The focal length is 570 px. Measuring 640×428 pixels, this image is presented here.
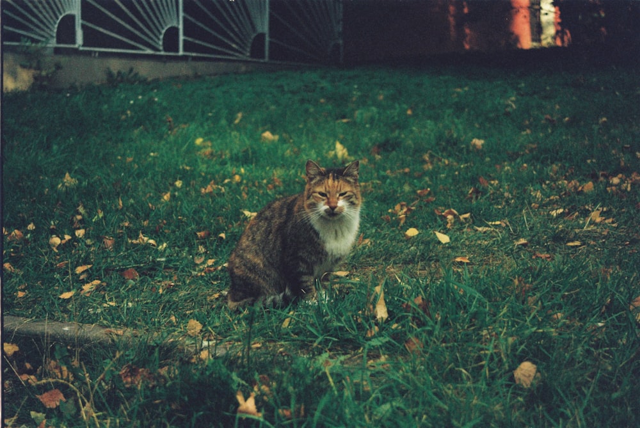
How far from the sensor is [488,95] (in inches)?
339

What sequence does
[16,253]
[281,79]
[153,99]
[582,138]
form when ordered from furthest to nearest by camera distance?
[281,79]
[153,99]
[582,138]
[16,253]

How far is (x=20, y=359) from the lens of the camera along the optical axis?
3098mm

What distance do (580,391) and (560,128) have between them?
5513 millimetres

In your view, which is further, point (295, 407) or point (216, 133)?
point (216, 133)

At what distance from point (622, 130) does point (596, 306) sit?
15.5 ft

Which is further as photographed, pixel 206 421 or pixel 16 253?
pixel 16 253

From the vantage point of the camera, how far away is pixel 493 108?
7980mm

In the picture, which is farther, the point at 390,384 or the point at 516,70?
the point at 516,70

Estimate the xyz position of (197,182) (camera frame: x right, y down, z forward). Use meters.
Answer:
(-1.22, -0.32, 5.64)

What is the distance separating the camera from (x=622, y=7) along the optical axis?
319 inches

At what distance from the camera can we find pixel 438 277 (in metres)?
3.21

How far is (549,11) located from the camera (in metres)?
9.52

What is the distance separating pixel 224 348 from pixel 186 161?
13.1 ft

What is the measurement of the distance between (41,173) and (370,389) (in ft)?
16.0

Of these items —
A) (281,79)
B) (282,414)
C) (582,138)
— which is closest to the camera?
(282,414)

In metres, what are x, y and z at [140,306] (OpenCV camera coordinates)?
(-1.09, 0.56, 3.43)

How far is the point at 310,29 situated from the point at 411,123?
17.0 ft

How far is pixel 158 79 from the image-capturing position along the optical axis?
10961 millimetres

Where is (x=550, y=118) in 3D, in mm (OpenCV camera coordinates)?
(3026, -1259, 7410)

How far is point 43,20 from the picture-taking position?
9984 mm

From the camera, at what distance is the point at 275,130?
25.3 feet

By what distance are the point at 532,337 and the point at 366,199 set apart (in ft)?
9.61
